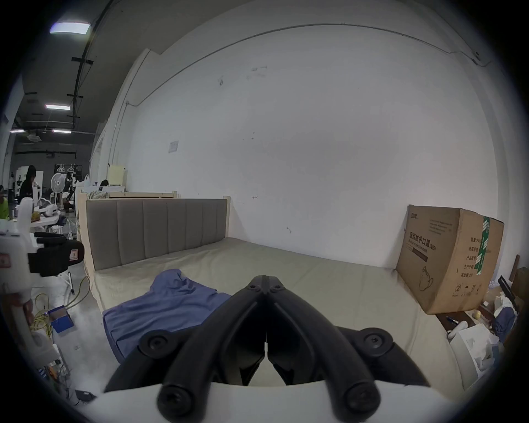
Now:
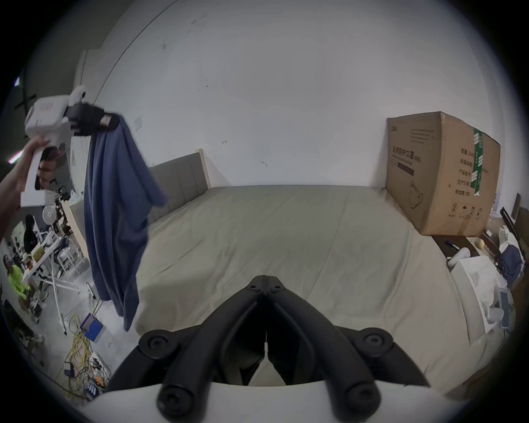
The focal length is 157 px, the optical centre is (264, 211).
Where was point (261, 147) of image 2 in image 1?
[289, 213]
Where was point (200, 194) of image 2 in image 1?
[217, 240]
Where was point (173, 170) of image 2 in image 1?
[200, 209]
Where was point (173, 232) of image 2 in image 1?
[190, 275]
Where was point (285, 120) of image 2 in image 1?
[318, 193]
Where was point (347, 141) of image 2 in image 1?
[370, 223]
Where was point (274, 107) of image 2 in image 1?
[312, 178]
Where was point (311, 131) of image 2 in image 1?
[340, 208]
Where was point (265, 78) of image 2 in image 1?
[309, 148]
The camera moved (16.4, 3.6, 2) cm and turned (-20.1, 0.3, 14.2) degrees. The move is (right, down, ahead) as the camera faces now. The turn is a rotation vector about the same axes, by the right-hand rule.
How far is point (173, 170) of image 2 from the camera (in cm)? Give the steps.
Match in image 1: (200, 209)
Lens distortion: too large to triangulate
Estimated depth ≈ 103.0 cm
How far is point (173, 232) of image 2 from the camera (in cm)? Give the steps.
Match in image 1: (190, 275)
Lens distortion: too large to triangulate
Estimated depth ≈ 72.9 cm
